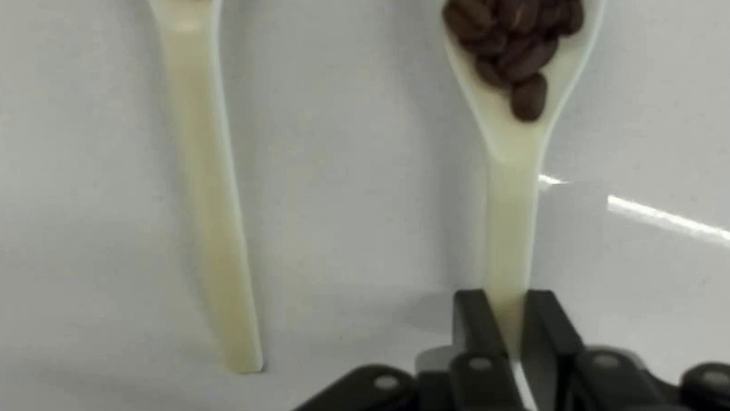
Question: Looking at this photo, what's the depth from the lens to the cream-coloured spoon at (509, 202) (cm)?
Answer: 16.3

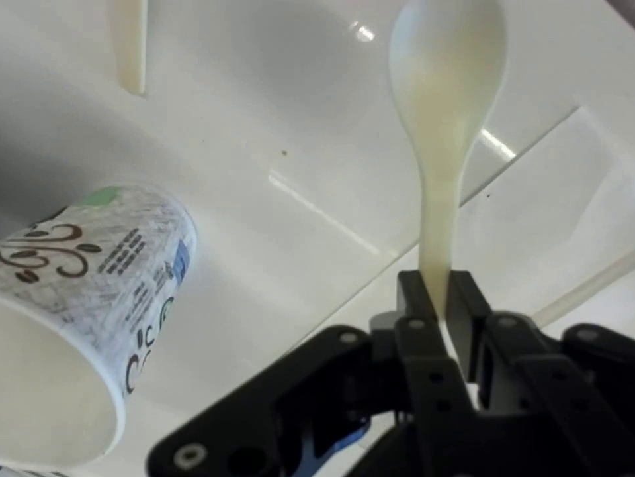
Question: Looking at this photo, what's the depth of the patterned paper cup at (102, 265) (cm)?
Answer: 19.0

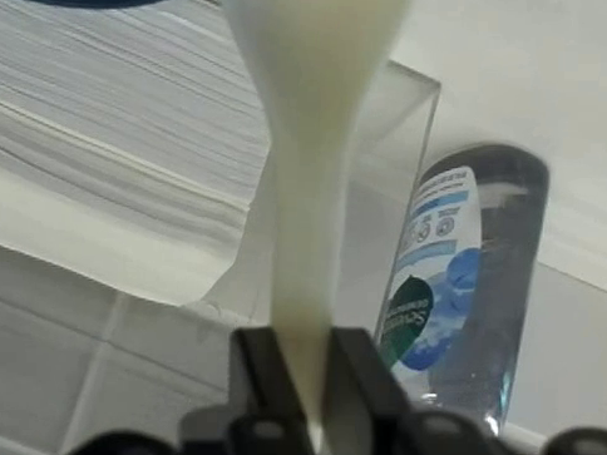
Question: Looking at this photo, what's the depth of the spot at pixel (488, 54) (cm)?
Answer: 42.1

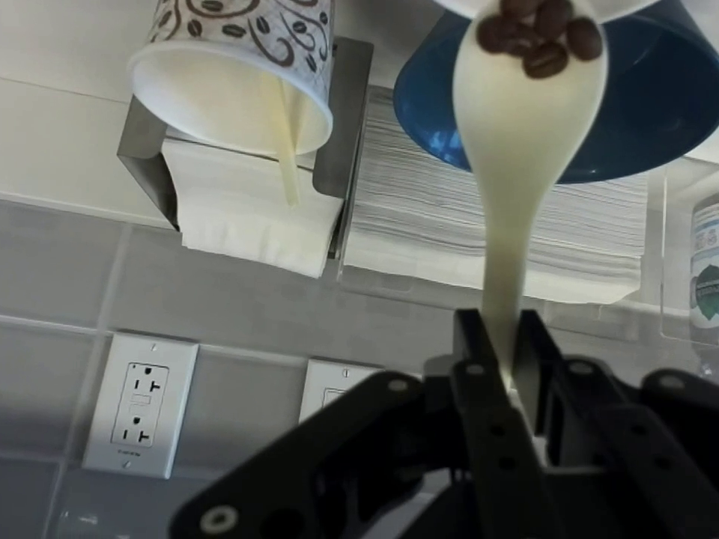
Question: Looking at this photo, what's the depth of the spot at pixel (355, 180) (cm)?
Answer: 39.9

